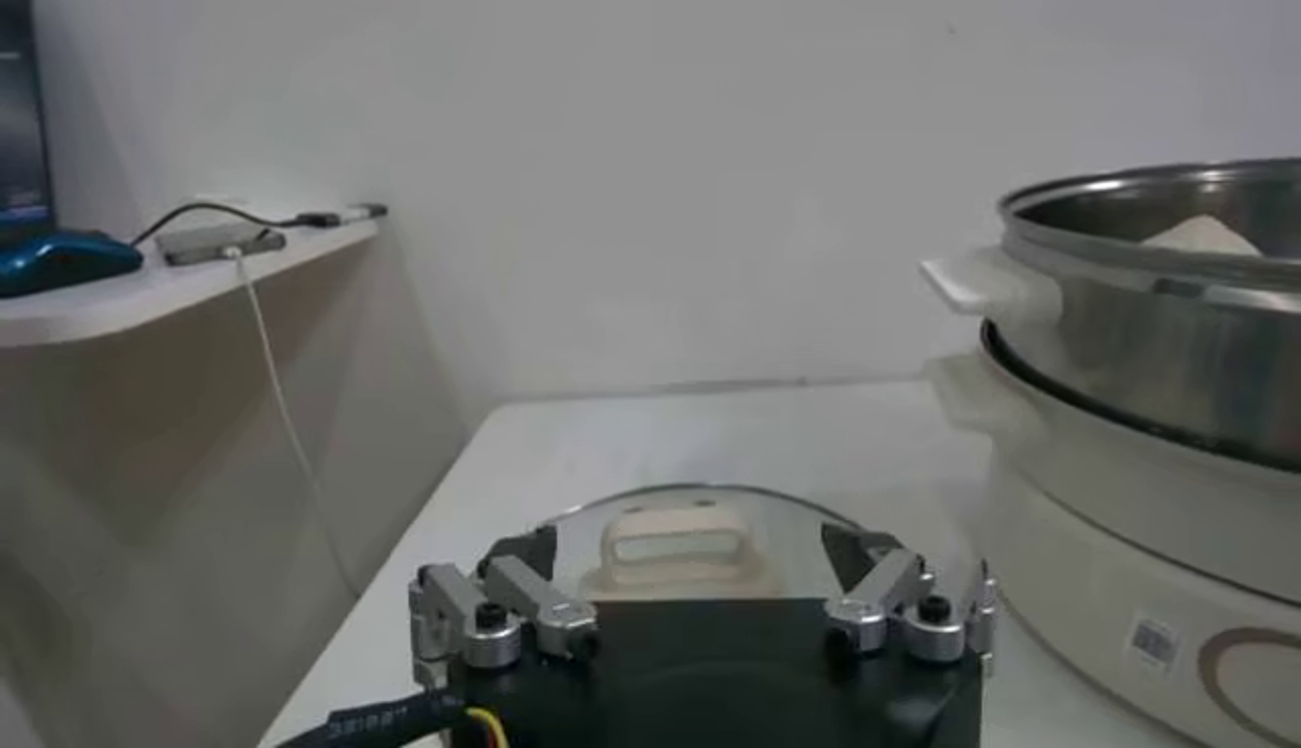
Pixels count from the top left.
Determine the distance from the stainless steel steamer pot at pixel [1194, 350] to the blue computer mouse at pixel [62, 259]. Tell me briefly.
I get 620 mm.

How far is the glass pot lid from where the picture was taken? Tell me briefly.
The camera is 387 mm from the glass pot lid.

